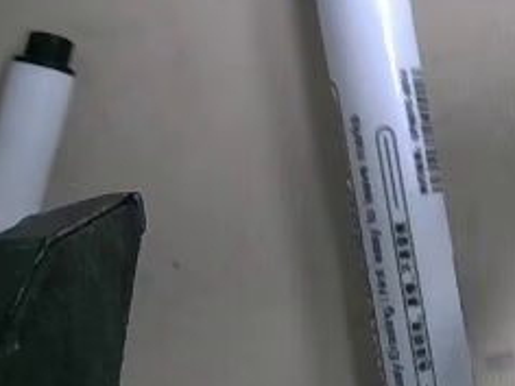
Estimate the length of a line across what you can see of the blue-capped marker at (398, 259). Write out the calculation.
Actual span ≈ 1.2 cm
Edge pixels: (366, 265), (452, 251)
Apparent span = √((452 − 366)² + (265 − 251)²) = 87 px
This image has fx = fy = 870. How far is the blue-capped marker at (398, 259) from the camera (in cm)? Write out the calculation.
Depth = focal length × actual span ÷ apparent span = 870 × 1.2 ÷ 87 = 12.0 cm
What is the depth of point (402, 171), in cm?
12.0
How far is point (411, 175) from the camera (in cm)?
12.0
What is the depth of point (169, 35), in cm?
13.3
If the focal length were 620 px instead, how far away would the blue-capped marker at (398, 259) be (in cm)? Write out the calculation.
Depth = focal length × actual span ÷ apparent span = 620 × 1.2 ÷ 87 = 8.6 cm
